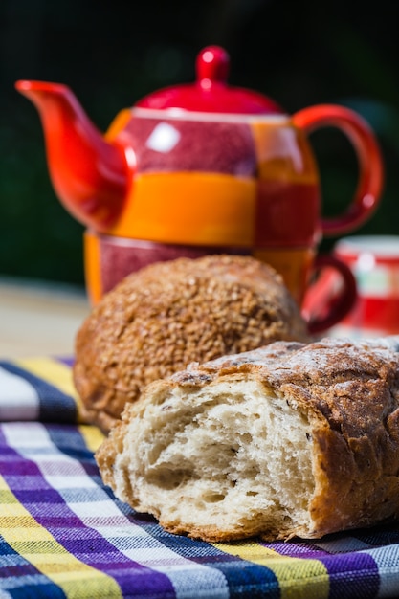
Which is greater in size, the teapot lid at x=210, y=90 or the bread loaf at x=177, y=326?
The bread loaf.
The bread loaf at x=177, y=326 and the teapot spout at x=78, y=157: which one is nearer to the camera?
The bread loaf.
How far does the red teapot at x=203, y=178 lie from the point of view of this shot?
32.0 inches.
